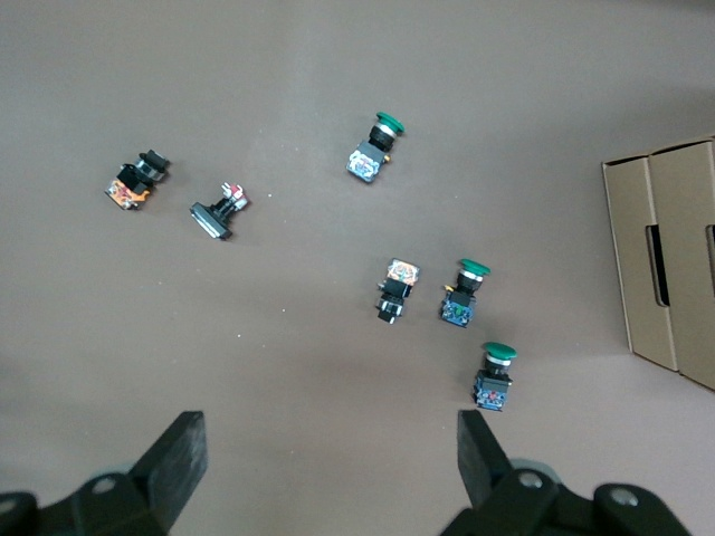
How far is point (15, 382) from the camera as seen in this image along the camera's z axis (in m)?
0.574

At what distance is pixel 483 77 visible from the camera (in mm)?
515

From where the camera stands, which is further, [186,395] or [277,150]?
[186,395]

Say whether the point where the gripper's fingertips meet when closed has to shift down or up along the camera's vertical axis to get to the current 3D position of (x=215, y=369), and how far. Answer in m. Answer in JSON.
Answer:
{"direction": "down", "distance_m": 0.070}

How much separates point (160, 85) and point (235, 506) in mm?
557

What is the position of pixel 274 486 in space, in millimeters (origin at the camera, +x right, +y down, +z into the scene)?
(-115, 291, 576)

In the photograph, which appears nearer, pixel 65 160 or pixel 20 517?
pixel 20 517

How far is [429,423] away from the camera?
560mm

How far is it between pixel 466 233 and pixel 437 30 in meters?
0.245

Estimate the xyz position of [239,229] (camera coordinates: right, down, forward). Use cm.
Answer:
(-15.2, -5.1, 54.3)

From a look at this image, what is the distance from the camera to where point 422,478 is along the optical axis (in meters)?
0.567

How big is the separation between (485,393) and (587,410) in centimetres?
14.4

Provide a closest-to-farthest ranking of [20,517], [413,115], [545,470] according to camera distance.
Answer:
[20,517]
[413,115]
[545,470]

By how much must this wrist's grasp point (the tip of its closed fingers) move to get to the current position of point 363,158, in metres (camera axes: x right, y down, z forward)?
(0.015, -0.190, 0.342)

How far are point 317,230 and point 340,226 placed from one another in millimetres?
28

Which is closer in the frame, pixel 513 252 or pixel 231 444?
pixel 513 252

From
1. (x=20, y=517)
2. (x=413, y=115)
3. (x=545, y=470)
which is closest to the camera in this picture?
(x=20, y=517)

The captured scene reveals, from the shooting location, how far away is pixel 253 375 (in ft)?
1.843

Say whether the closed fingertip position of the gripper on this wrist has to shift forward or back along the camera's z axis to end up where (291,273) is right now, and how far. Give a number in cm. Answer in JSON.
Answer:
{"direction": "forward", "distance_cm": 38.3}

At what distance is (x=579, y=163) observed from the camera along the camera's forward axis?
521mm

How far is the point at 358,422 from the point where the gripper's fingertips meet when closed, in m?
0.423

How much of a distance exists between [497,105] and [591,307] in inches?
10.84

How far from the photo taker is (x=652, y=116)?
1.681 ft

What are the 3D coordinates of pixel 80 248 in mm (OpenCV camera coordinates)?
(-360, -27, 553)

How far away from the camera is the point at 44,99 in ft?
1.759

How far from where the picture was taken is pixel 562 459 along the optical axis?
1.829ft

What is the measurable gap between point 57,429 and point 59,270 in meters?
0.217
